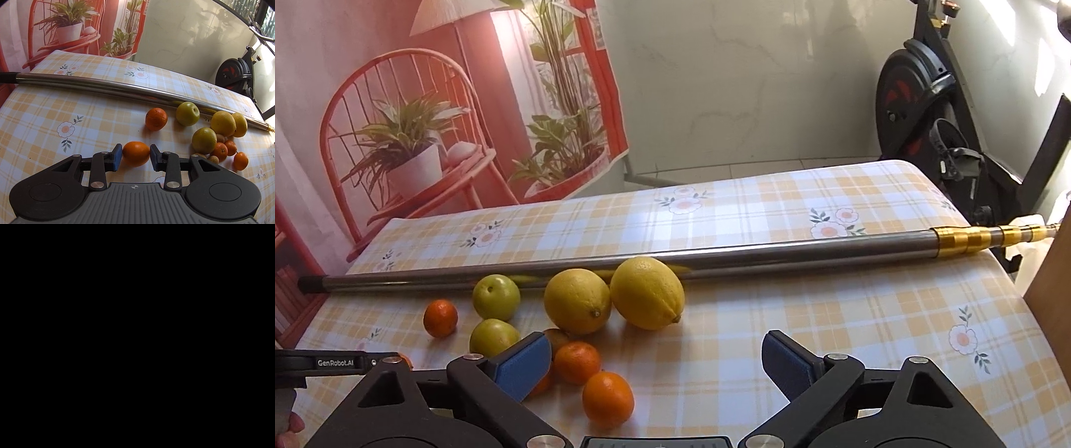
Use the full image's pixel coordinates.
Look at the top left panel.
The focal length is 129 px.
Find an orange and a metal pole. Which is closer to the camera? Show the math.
Orange: pixel (135, 153), depth ≈ 13.8 cm
Metal pole: pixel (106, 87), depth ≈ 24.2 cm
Comparison: 13.8 < 24.2
Answer: orange
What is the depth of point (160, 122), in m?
0.202
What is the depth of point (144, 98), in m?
0.254
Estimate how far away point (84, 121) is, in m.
0.207
